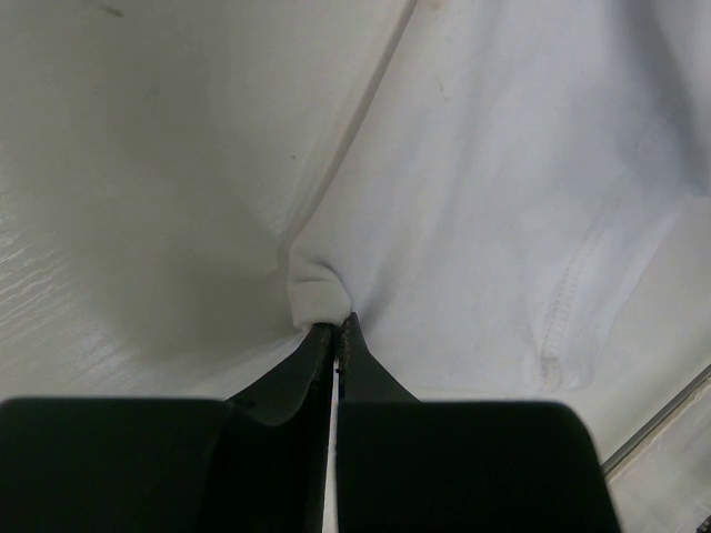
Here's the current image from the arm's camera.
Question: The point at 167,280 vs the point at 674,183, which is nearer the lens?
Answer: point at 167,280

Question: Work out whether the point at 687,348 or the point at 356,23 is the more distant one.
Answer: point at 687,348

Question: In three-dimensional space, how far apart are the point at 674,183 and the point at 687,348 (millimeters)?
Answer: 184

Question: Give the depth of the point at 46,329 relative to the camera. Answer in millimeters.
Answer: 112

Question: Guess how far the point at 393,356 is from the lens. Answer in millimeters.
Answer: 178

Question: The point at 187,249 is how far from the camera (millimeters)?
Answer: 120

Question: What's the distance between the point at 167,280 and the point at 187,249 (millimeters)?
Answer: 11

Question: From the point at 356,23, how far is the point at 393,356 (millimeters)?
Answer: 120

